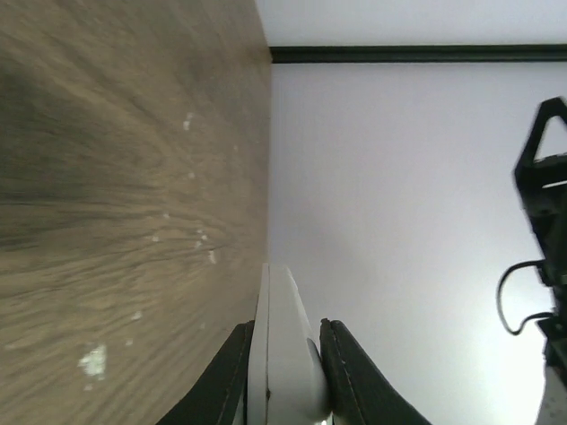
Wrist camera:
**How far does the camera sit from the spot at (x=389, y=356), in mm?**
808 mm

**Does the spot at (x=50, y=22) or the spot at (x=488, y=100) sit farther from the camera?**
The spot at (x=488, y=100)

**Compute the depth of the spot at (x=257, y=47) in camera coordinates. Give it in mm.**
622 mm

**the spot at (x=345, y=228) or the spot at (x=122, y=355) nearer to camera**
The spot at (x=122, y=355)

**What distance separates the spot at (x=531, y=368) from the camera, in mm?**
789 mm

